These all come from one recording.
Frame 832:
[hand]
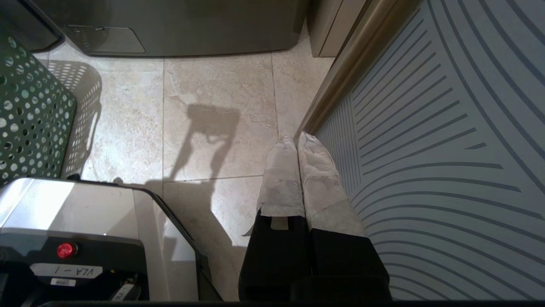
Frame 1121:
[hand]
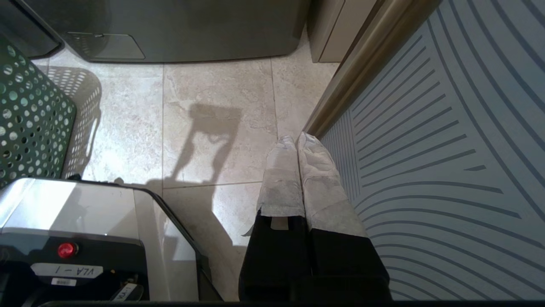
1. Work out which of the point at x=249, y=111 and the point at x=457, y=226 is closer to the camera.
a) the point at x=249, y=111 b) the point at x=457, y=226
b)
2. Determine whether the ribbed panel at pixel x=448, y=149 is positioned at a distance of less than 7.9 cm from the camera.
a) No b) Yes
a)
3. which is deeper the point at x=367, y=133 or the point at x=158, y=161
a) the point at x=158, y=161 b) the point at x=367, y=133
a)
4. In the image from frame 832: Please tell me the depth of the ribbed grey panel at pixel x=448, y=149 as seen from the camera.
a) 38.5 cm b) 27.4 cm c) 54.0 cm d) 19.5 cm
d)
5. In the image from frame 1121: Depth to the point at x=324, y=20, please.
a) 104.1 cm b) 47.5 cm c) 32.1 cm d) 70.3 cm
d)
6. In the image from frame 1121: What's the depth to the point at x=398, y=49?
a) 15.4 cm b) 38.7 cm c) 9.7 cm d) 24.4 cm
d)
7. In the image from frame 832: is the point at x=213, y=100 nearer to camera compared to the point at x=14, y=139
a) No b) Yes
a)
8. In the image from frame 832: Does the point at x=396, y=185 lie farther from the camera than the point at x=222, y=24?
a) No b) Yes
a)
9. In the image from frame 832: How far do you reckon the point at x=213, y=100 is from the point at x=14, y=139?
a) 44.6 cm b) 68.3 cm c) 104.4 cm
a)
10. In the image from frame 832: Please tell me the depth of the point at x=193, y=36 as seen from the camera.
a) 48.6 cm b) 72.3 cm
b)
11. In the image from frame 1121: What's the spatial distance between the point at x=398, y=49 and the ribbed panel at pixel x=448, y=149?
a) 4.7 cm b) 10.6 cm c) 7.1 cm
b)
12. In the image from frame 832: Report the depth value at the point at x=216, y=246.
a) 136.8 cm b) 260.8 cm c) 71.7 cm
c)
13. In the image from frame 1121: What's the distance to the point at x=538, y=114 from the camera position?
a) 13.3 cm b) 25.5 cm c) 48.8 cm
a)
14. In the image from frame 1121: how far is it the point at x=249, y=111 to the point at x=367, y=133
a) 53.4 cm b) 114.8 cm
a)
